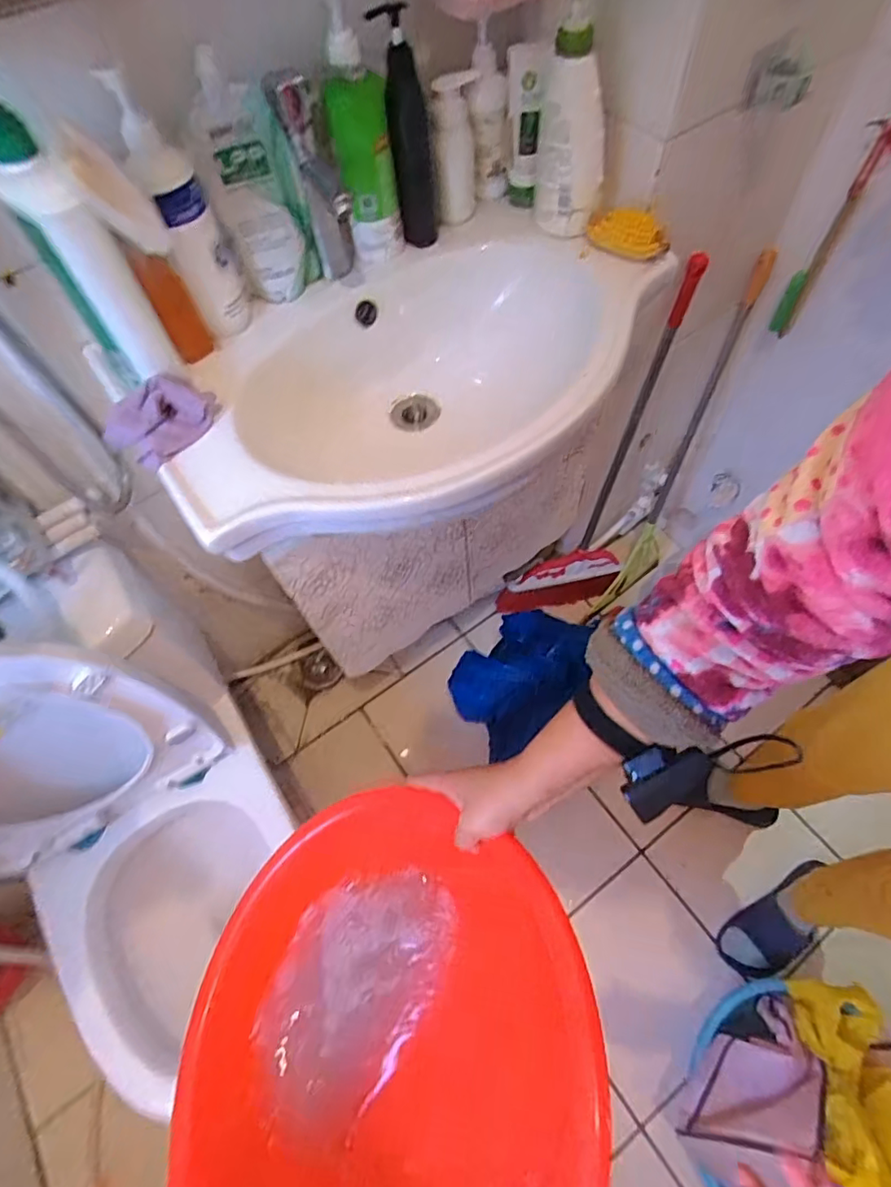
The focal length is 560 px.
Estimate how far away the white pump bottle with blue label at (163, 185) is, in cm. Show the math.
Opposite edges: (107, 67), (243, 330)
Real span ≈ 30.2 cm
Span in the image = √((243 − 107)² + (330 − 67)²) = 296 px
Depth = focal length × real span ÷ span in the image = 560 × 30.2 ÷ 296 = 57.1 cm
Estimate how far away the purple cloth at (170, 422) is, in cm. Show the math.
Opposite edges: (116, 450), (198, 388)
Real span ≈ 10.6 cm
Span in the image = √((198 − 116)² + (450 − 388)²) = 103 px
Depth = focal length × real span ÷ span in the image = 560 × 10.6 ÷ 103 = 57.6 cm
